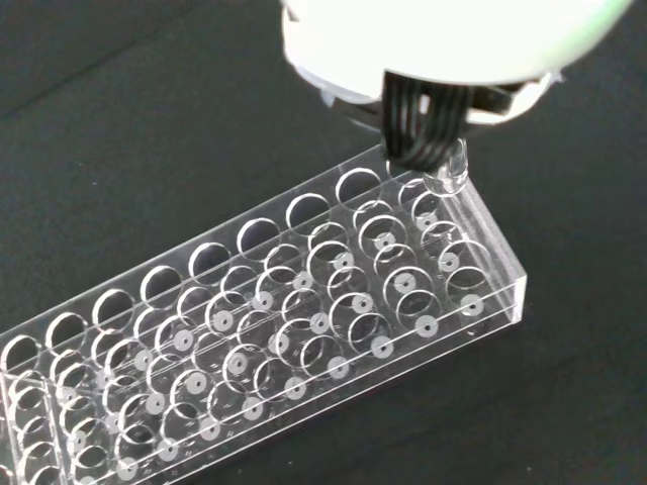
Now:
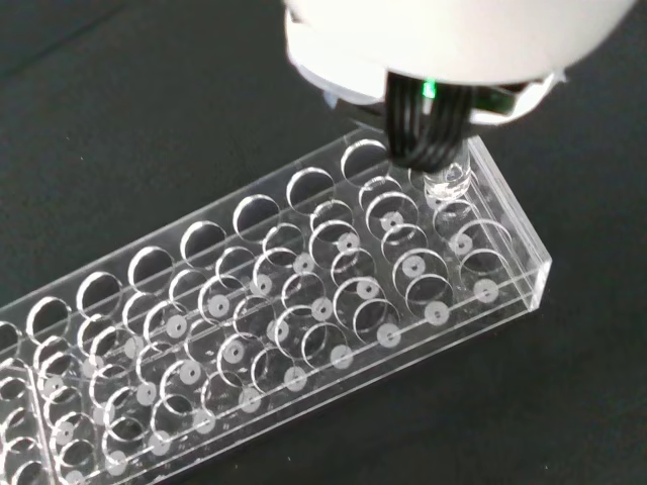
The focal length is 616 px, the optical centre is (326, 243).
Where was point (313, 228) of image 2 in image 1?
[311, 248]
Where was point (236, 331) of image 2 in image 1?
[239, 344]
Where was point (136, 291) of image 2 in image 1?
[148, 307]
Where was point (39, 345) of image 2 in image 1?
[57, 356]
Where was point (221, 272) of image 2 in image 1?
[226, 289]
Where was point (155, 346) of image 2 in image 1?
[165, 357]
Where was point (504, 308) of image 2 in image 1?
[489, 320]
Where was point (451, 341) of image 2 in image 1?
[441, 351]
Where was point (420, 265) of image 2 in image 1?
[410, 281]
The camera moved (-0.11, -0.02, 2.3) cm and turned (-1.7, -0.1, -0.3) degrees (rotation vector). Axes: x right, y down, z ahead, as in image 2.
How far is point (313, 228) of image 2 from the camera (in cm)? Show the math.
Same point in image 1: (311, 248)
Lens distortion: small
With the camera's turn undone = (311, 248) rotated by (1.7, 0.1, 0.3) degrees = (312, 230)
Parallax in y = 230 - 228 = 2 px, too small to triangulate
Depth ≈ 30.7 cm
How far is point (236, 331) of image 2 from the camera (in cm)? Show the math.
Same point in image 1: (239, 344)
Lens distortion: small
With the camera's turn undone = (239, 344) rotated by (1.7, 0.1, 0.3) degrees = (240, 325)
Parallax in y = 325 - 331 = -6 px, too small to triangulate
Depth ≈ 30.1 cm
